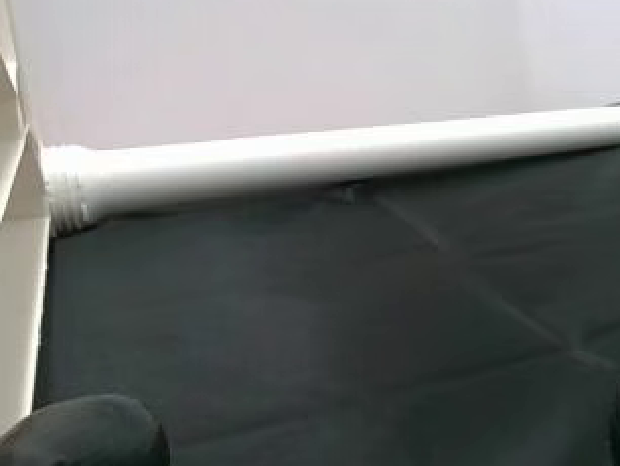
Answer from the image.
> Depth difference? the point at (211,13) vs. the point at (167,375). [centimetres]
around 33.1 centimeters
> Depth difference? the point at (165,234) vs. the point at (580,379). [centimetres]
around 16.5 centimeters
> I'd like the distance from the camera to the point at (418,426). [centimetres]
around 29.0 centimeters
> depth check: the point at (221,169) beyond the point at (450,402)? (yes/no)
yes
